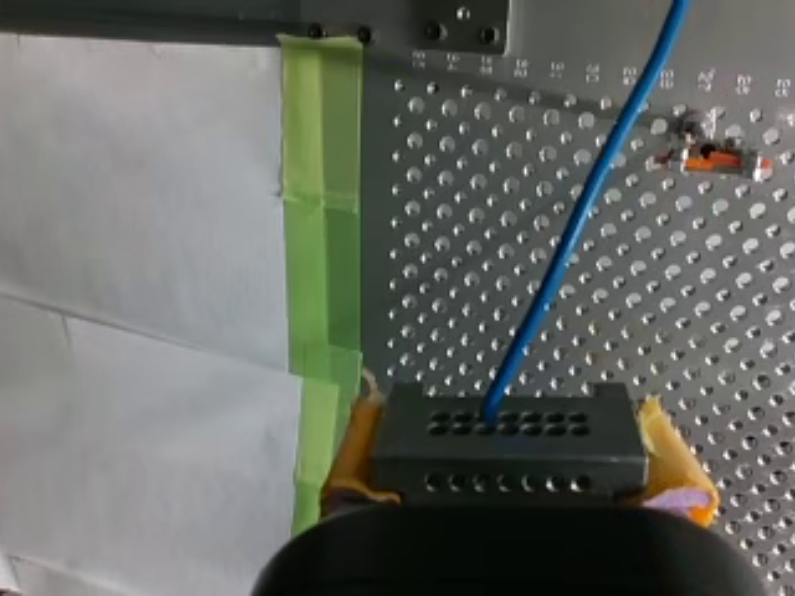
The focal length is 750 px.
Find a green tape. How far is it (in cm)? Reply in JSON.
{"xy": [321, 63], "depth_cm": 44.1}
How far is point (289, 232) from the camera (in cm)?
47.9
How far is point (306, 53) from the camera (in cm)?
44.1
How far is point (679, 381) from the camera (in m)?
0.457
